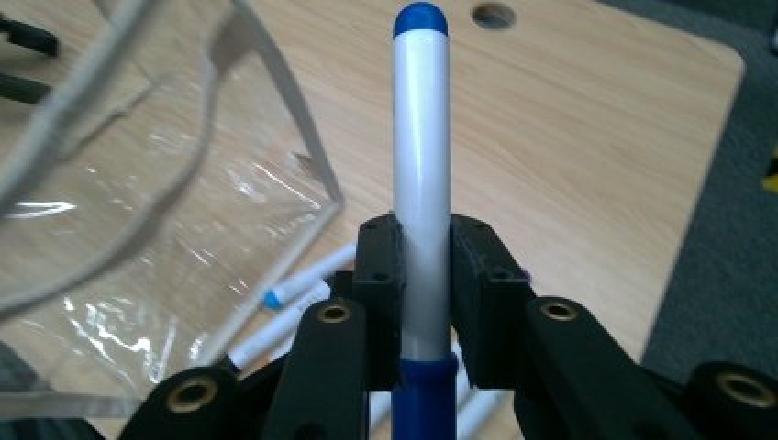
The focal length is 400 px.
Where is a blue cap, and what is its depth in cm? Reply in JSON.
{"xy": [424, 22], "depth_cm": 11.6}
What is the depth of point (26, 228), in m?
0.328
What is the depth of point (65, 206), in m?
0.337
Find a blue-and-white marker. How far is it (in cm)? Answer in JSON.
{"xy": [422, 396], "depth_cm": 9.5}
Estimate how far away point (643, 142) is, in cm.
36.5
